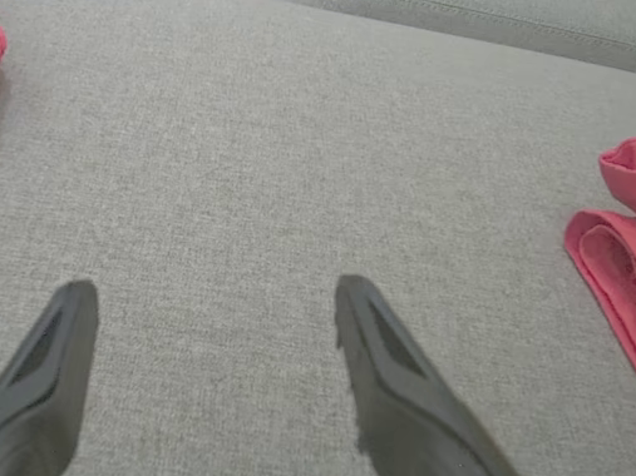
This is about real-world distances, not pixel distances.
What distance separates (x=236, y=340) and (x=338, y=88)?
6.97 inches

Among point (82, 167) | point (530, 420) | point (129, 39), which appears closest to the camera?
point (530, 420)

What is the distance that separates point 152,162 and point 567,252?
173 millimetres

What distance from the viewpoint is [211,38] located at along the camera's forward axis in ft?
1.125

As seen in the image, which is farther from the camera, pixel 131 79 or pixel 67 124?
pixel 131 79

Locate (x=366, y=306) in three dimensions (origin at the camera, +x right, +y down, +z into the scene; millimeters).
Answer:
(7, 11, 99)

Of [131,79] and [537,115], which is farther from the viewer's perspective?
[537,115]

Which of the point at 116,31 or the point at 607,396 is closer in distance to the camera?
the point at 607,396

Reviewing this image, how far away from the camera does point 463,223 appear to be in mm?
265

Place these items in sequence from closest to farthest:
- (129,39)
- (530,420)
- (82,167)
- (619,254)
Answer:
(530,420)
(82,167)
(619,254)
(129,39)

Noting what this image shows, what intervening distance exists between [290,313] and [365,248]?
1.84 inches

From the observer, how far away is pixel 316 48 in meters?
0.368

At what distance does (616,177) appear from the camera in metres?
0.265

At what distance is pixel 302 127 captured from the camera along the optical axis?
0.289m

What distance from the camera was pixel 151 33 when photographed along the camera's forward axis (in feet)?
1.087

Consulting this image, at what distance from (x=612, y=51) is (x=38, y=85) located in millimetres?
618

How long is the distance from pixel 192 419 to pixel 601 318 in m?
0.159

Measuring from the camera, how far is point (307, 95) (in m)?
0.313

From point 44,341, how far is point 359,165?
0.206 meters

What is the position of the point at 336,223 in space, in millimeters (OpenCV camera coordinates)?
(7, -6, 245)

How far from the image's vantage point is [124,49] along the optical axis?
12.19 inches

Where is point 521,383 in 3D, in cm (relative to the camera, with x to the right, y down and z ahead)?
(6.5, 4.8, 21.4)

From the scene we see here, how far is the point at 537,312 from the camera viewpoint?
239 mm
